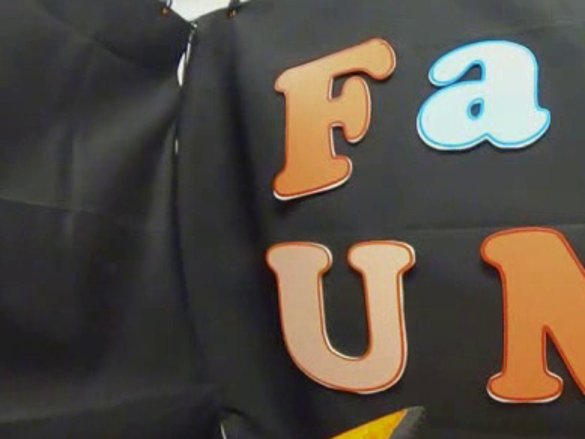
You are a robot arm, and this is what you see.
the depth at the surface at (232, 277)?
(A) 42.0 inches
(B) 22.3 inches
A
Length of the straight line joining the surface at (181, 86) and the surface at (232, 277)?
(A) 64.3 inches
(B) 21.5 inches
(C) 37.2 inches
B
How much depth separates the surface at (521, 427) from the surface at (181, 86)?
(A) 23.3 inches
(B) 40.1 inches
A
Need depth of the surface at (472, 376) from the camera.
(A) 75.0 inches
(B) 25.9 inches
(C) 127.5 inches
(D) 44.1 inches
B
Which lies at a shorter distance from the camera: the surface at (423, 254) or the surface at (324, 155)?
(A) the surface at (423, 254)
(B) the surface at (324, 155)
A
